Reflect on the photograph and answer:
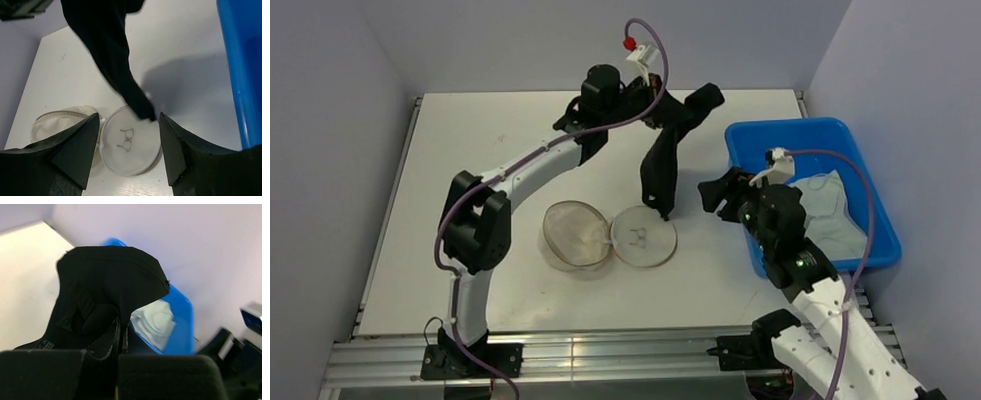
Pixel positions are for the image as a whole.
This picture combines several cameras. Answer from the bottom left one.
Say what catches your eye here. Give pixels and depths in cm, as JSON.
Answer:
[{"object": "bra", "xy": [111, 285], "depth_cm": 14.6}]

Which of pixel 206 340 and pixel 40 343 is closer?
pixel 40 343

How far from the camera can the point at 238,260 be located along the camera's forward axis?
48.1 centimetres

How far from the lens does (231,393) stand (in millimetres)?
207

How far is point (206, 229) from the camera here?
0.457 meters

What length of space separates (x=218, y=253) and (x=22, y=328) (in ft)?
1.852

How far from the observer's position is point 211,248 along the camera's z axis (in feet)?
1.590

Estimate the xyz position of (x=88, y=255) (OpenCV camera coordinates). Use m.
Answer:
(-0.040, -0.045, 0.153)

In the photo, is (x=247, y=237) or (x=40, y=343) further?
(x=247, y=237)

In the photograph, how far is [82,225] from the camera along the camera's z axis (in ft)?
1.860

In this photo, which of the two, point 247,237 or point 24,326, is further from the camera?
point 247,237

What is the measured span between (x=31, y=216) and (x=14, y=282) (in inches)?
9.85

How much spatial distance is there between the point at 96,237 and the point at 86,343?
0.511 m

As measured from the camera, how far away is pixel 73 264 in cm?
15.7

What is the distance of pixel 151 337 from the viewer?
553 millimetres

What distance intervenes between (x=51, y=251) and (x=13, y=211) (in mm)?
131

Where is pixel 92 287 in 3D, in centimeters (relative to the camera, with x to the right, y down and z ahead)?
(-3.6, -1.5, 15.4)

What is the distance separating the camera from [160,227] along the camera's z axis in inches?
19.33
